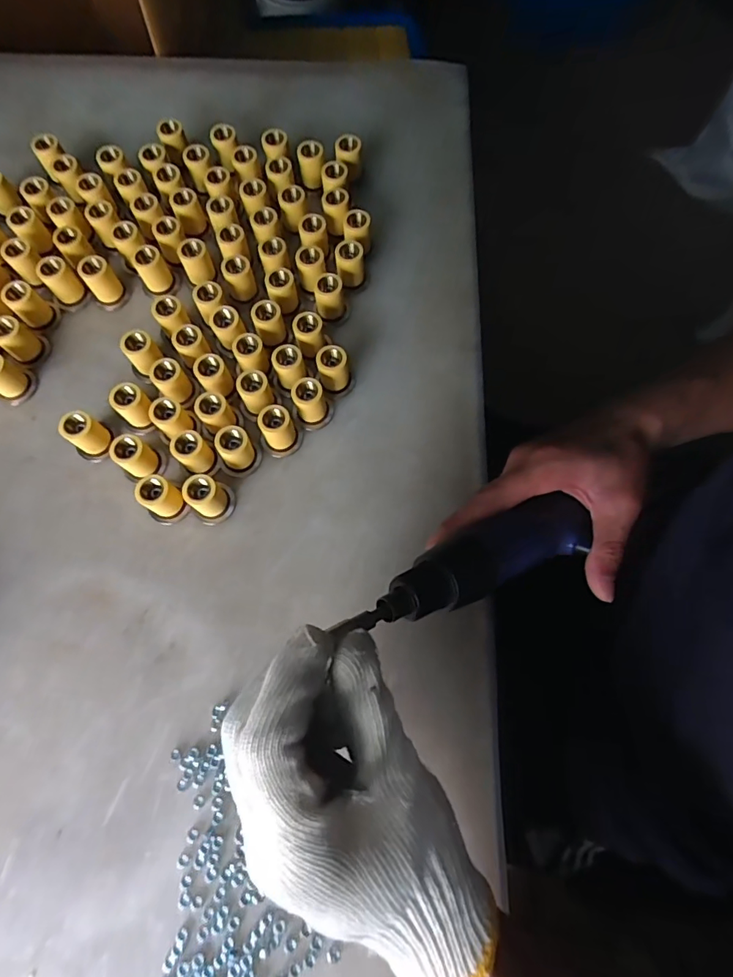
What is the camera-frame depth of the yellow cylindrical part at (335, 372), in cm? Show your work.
Edges: (333, 344), (333, 394)
Actual size across the view ≈ 3.7 cm
Apparent size = 394 - 344 = 50 px
Focal length ≈ 480 px
Distance from the camera = focal length * actual size / apparent size = 480 * 3.7 / 50 = 35.5 cm
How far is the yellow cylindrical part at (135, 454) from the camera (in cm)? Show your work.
Edges: (115, 437), (155, 474)
Actual size across the view ≈ 3.8 cm
Apparent size = sqrt((155 - 115)^2 + (474 - 437)^2) = 54 px
Distance from the camera = focal length * actual size / apparent size = 480 * 3.8 / 54 = 33.8 cm
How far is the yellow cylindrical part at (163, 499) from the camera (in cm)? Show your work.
Edges: (141, 479), (180, 519)
Actual size across the view ≈ 3.8 cm
Apparent size = sqrt((180 - 141)^2 + (519 - 479)^2) = 56 px
Distance from the camera = focal length * actual size / apparent size = 480 * 3.8 / 56 = 32.6 cm
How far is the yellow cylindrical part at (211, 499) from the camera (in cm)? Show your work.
Edges: (189, 477), (228, 516)
Actual size across the view ≈ 3.8 cm
Apparent size = sqrt((228 - 189)^2 + (516 - 477)^2) = 55 px
Distance from the camera = focal length * actual size / apparent size = 480 * 3.8 / 55 = 33.2 cm
